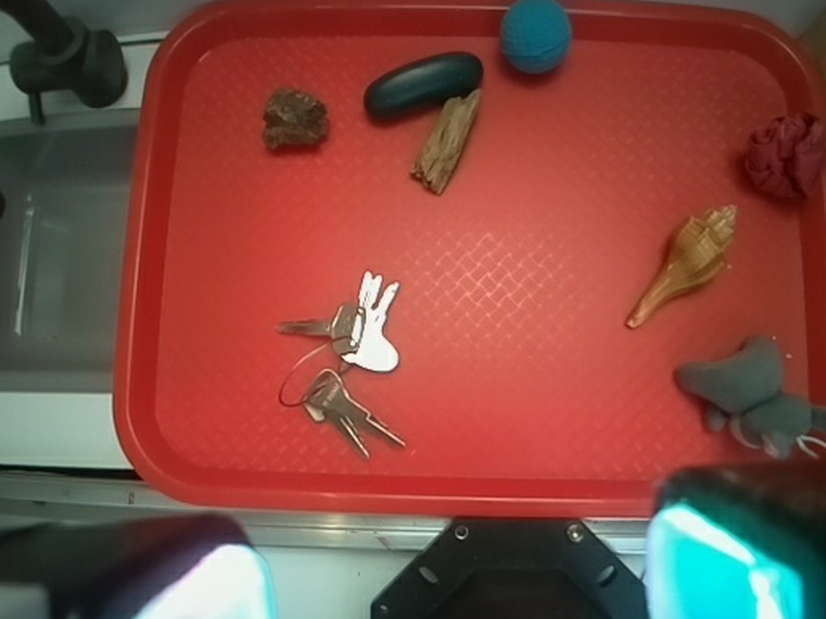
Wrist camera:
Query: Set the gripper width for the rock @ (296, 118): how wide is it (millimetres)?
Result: Roughly 38 millimetres
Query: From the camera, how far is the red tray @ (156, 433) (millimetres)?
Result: Roughly 299 millimetres
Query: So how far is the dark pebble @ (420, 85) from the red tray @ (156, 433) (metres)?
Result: Roughly 0.255 metres
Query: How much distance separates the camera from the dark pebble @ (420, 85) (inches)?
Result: Roughly 11.9 inches
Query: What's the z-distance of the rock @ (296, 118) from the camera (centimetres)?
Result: Roughly 30.1 centimetres
